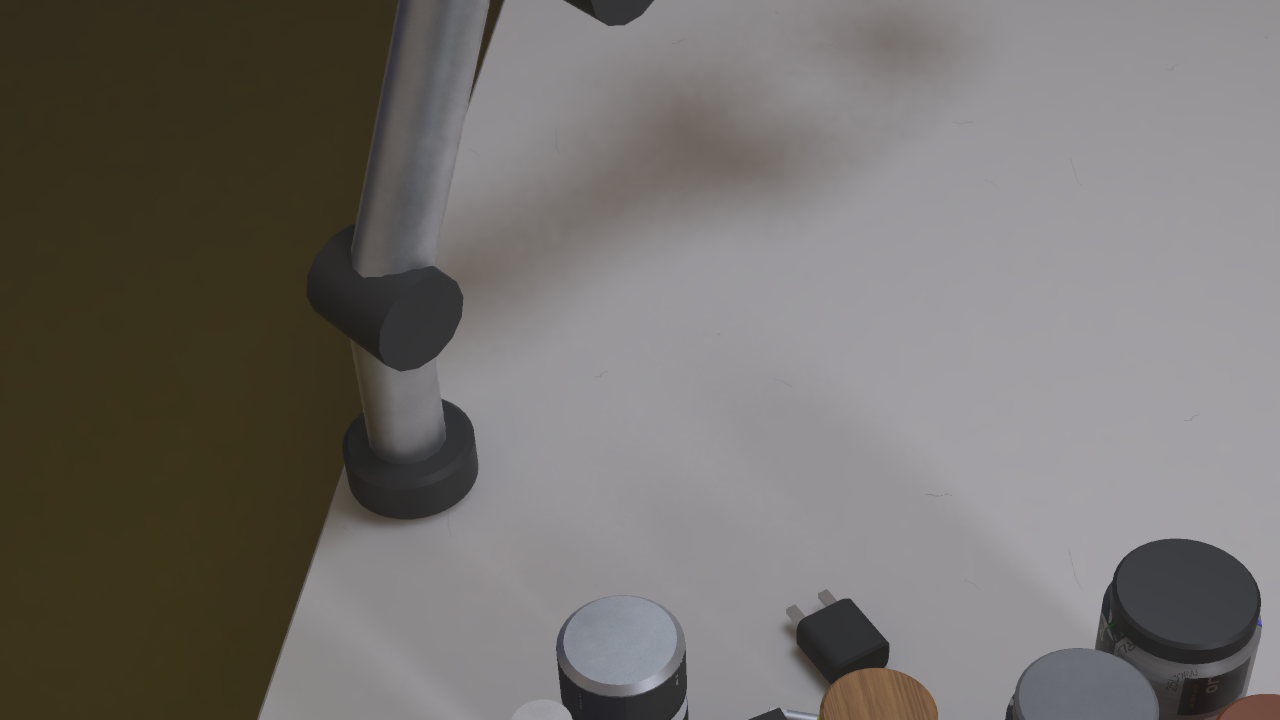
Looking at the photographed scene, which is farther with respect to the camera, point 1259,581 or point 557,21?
point 557,21

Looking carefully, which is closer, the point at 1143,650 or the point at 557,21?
the point at 1143,650

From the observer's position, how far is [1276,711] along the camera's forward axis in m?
1.014

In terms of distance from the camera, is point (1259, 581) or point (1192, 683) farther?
point (1259, 581)

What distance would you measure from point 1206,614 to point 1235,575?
0.102 feet

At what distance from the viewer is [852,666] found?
3.928ft

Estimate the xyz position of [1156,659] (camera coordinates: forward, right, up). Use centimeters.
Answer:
(104.8, 25.4, -14.7)

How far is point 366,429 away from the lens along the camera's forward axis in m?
1.327

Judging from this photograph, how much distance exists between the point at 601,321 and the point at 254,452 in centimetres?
109.4

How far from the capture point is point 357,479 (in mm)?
1306

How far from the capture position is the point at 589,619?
3.595 ft

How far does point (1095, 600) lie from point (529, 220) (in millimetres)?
503

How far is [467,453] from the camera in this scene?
1312 millimetres

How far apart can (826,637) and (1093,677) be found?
20.9cm

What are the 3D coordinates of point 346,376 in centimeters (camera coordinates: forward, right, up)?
(253.2, -34.9, -2.0)

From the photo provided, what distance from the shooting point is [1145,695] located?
1021mm

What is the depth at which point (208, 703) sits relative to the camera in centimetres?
218.5
